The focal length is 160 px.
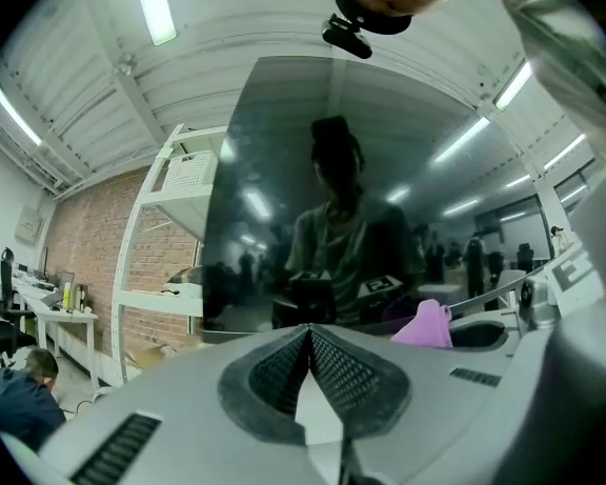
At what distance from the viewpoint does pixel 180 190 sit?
1.766 feet

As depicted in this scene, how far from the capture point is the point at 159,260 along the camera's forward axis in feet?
3.527

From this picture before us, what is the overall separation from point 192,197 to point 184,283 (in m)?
0.434

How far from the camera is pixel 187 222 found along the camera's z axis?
29.87 inches

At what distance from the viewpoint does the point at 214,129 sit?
0.694 meters

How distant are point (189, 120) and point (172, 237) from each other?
1.403 m

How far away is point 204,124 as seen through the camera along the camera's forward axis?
1.449 m

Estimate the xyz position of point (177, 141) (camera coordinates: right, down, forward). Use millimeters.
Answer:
(-701, -570, 668)

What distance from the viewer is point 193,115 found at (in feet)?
4.281

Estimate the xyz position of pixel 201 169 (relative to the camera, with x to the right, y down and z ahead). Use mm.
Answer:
(-451, -326, 606)

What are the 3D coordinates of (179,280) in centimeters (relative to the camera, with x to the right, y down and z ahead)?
(-64.4, 19.4, 69.4)

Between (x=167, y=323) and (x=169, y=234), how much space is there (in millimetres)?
757

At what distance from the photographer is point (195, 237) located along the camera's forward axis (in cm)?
95.3

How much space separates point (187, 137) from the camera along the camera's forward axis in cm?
67.3

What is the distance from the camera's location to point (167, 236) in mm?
1147
